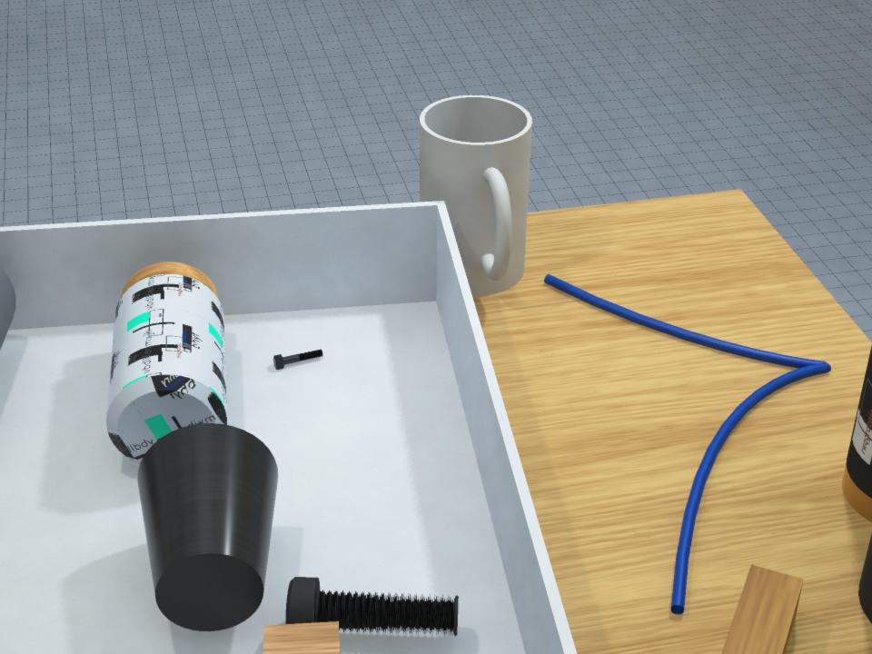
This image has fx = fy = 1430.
Seen from the camera, the spot at <295, 471> lies at a depth of 0.796 m.
Seen from the camera, the spot at <387, 626> lies at a depth of 0.683 m.
Seen from the camera, the mug at <480, 183> lies at a depth of 0.904 m.
